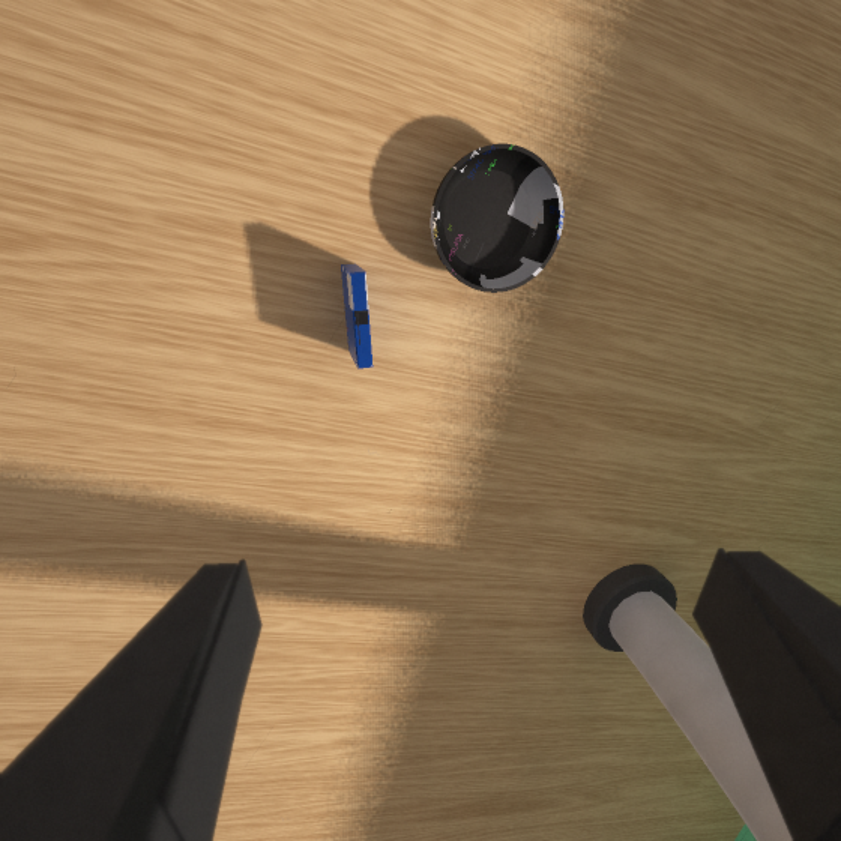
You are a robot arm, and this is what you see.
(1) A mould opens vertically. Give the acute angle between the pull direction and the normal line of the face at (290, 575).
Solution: 0 degrees
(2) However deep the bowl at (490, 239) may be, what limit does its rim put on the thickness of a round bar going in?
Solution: 8 cm
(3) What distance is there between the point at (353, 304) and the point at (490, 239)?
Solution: 11 cm
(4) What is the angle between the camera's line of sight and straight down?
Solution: 26 degrees
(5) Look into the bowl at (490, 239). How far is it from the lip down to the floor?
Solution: 2 cm
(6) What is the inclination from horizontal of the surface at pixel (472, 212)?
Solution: 0 degrees
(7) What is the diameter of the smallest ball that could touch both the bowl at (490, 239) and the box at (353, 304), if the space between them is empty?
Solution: 5 cm
